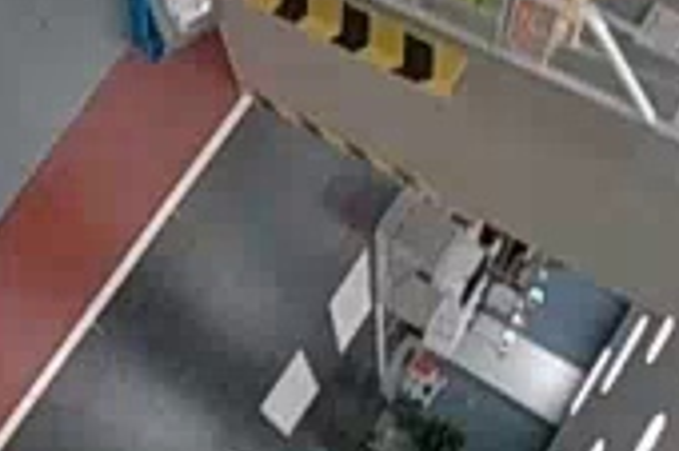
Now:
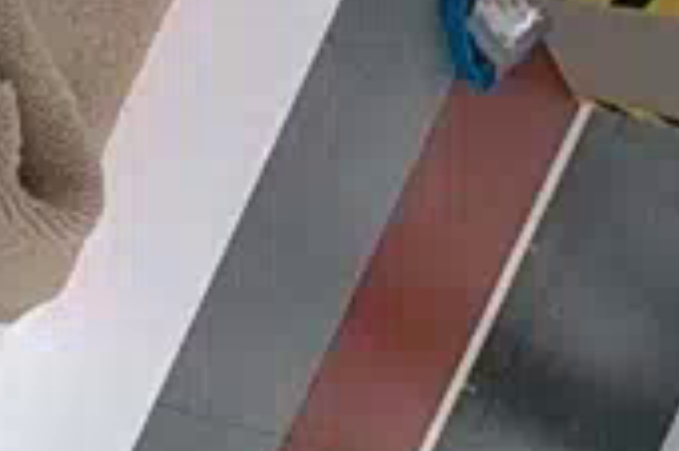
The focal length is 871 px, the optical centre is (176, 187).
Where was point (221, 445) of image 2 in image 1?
out of view
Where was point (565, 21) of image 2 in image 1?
[235, 18]
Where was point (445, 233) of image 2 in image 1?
[96, 184]
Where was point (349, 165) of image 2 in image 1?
[11, 103]
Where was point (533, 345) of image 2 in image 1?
[162, 300]
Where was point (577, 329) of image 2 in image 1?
[206, 291]
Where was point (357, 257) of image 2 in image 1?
[5, 190]
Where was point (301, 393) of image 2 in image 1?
out of view
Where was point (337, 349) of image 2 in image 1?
out of view
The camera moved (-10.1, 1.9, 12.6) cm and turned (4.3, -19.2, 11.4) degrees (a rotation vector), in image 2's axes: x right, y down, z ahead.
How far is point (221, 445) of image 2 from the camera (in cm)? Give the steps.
Match in image 1: out of view, so can't triangulate
Depth ≈ 194.8 cm
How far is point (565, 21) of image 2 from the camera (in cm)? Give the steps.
Match in image 1: (235, 18)
Lens distortion: small
With the camera's turn undone = (235, 18) rotated by (-4.3, 19.2, -11.4) degrees = (510, 36)
Disparity in x = 510 - 565 = -55 px
Pixels from centre = 510 - 176 = 334 px
Depth = (focal length * move right - pixels from centre * move ahead) / disparity = (871 * (-10.1) - 334 * 12.6) / (-55) = (-8797.1 - 4208.4) / (-55) = -13005.5 / (-55) = 236.5 cm
